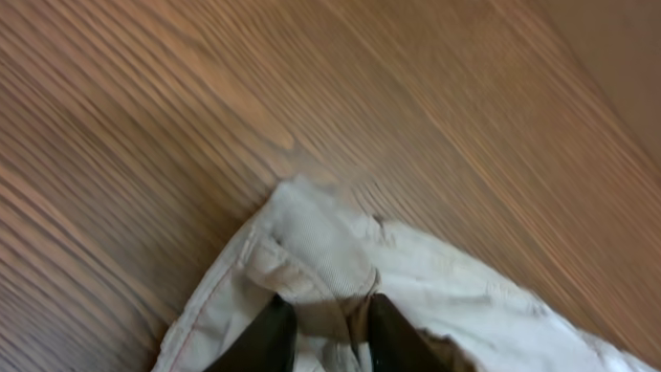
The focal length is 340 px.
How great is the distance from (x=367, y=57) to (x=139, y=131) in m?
0.158

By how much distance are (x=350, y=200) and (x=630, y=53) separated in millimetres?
296

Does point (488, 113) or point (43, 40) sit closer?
point (43, 40)

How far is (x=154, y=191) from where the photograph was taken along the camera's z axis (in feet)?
0.641

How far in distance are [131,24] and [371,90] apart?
0.156m

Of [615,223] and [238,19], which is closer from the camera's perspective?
[238,19]

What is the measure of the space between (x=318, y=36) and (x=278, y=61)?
3.6 centimetres

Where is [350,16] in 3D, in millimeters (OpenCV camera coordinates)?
(14, -122, 245)

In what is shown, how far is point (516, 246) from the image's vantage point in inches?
10.74

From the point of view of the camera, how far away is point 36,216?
177mm

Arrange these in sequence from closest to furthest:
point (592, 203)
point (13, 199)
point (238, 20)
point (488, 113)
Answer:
1. point (13, 199)
2. point (238, 20)
3. point (488, 113)
4. point (592, 203)

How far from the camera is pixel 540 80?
297mm

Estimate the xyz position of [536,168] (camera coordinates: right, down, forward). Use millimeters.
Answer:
(176, -15, 287)

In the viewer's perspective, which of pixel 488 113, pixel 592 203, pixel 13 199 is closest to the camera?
pixel 13 199

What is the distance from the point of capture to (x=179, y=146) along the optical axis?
0.662 ft

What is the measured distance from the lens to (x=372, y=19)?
0.251 meters

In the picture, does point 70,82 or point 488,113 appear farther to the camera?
point 488,113

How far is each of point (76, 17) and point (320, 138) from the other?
155 millimetres

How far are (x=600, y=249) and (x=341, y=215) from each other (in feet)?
0.824

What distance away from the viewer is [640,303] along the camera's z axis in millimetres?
311

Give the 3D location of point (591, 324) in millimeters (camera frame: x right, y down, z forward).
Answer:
(227, 121, 290)

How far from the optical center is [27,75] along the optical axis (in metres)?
0.182

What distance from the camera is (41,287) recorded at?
175 mm
